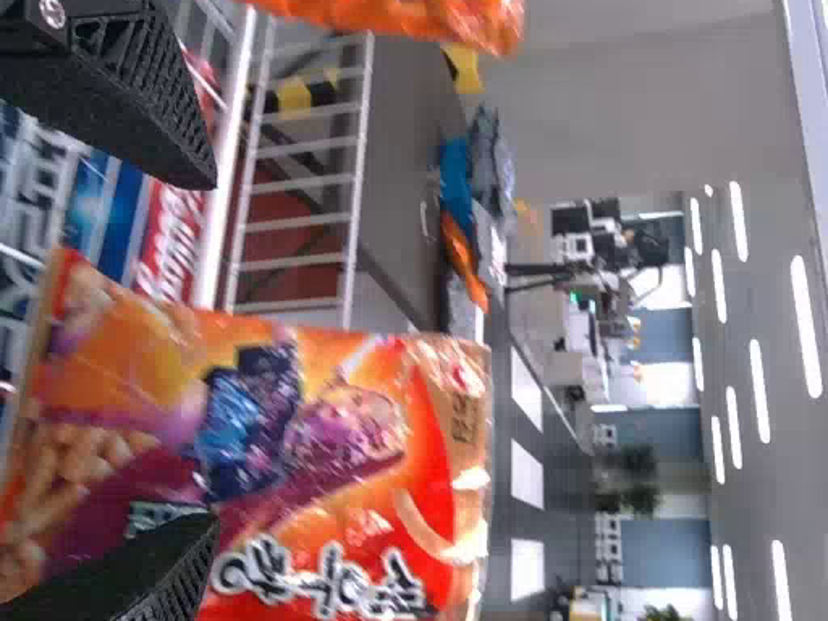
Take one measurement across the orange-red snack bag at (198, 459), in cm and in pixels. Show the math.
True size ≈ 20.8 cm
Edge pixels: (15, 432), (488, 502)
Apparent size = √((488 − 15)² + (502 − 432)²) = 478 px
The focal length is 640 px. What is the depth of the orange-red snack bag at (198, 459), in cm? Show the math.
Distance from the camera = focal length × true size ÷ apparent size = 640 × 20.8 ÷ 478 = 27.8 cm
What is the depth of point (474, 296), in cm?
150.8
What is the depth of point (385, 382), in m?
0.305
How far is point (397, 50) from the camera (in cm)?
127.7
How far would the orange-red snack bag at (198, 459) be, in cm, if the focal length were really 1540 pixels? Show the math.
Distance from the camera = focal length × true size ÷ apparent size = 1540 × 20.8 ÷ 478 = 67.0 cm
